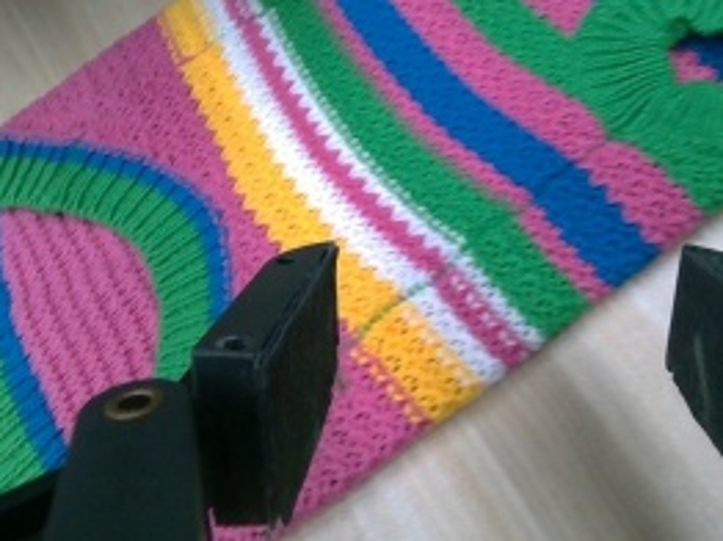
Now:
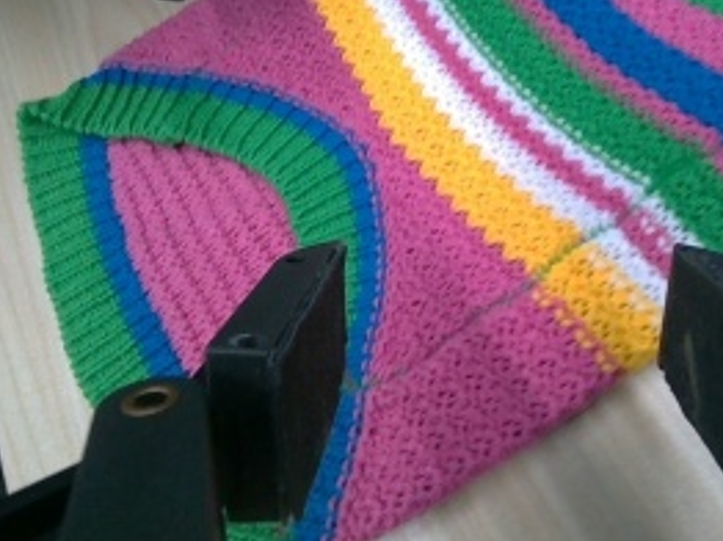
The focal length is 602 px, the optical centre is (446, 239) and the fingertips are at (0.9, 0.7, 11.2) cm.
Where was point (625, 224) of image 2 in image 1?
[439, 283]
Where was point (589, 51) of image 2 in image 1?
[421, 112]
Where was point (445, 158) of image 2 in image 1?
[289, 222]
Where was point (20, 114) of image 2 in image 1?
out of view
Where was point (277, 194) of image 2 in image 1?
[143, 260]
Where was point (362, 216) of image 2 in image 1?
[215, 280]
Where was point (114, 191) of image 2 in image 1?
[2, 260]
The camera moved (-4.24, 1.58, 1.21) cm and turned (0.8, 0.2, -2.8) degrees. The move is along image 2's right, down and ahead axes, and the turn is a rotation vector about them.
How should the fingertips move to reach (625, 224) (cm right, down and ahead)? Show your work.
Match in image 1: (439, 283)
Lens distortion: small
Without the rotation = (439, 283) rotated by (-0.8, -0.2, 2.8) degrees = (435, 291)
Parallax in x = 435 − 625 = -190 px
Pixels from centre = 435 − 446 = -11 px
Depth = (focal length × move right − pixels from centre × move ahead) / parallax = (602 × (-4.24) − (-11) × 1.21) / (-190) = (-2552.48 − (-13.31)) / (-190) = -2539.17 / (-190) = 13.4 cm
Right of the camera = (x − centre x) × depth / focal length = (625 − 446) × 13.4 / 602 = 4.0 cm
Down from the camera = (y − centre y) × depth / focal length = (224 − 239) × 13.4 / 602 = -0.3 cm
From the fingertips = (right, down, depth) − fingertips = (4.0, -0.3, 13.4) − (0.9, 0.7, 11.2) = (3.1, -1.0, 2.2) cm
Between the fingers? no
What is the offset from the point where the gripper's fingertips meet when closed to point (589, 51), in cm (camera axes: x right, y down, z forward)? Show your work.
Match in image 1: (421, 112)
Lens distortion: small
Without the rotation = (421, 112) rotated by (-0.8, -0.2, 2.8) degrees = (425, 120)
Parallax in x = 425 − 589 = -164 px
Pixels from centre = 425 − 446 = -21 px
Depth = (focal length × move right − pixels from centre × move ahead) / parallax = (602 × (-4.24) − (-21) × 1.21) / (-164) = (-2552.48 − (-25.41)) / (-164) = -2527.07 / (-164) = 15.4 cm
Right of the camera = (x − centre x) × depth / focal length = (589 − 446) × 15.4 / 602 = 3.7 cm
Down from the camera = (y − centre y) × depth / focal length = (51 − 239) × 15.4 / 602 = -4.8 cm
From the fingertips = (right, down, depth) − fingertips = (3.7, -4.8, 15.4) − (0.9, 0.7, 11.2) = (2.8, -5.5, 4.2) cm
Between the fingers? no
